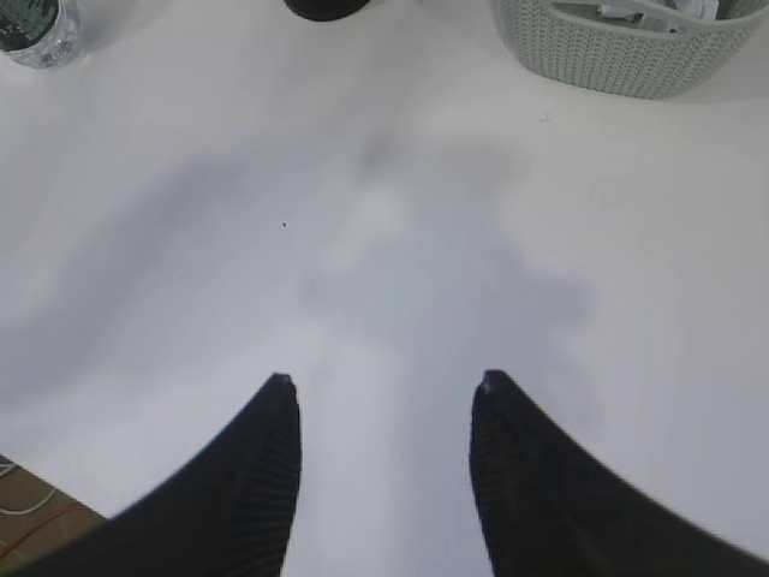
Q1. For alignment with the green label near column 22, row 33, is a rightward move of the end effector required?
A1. no

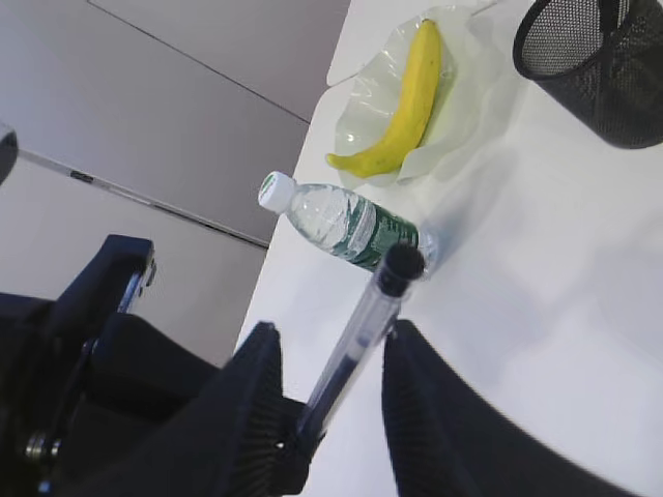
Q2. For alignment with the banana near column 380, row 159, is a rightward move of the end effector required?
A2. yes

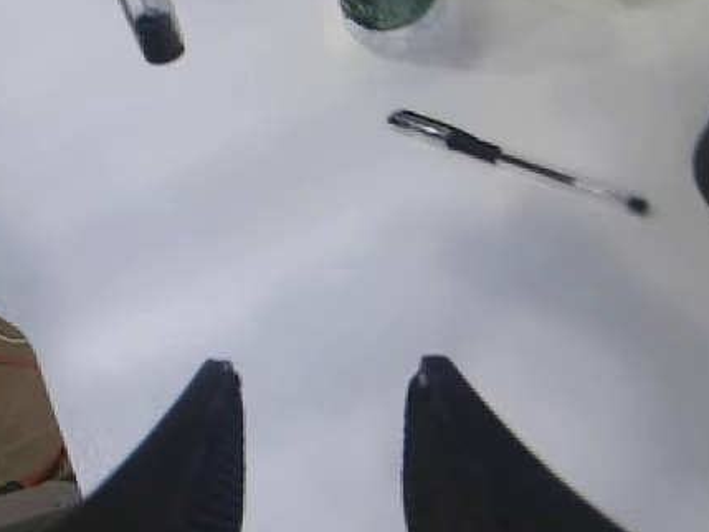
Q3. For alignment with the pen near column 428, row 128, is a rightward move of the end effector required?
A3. yes

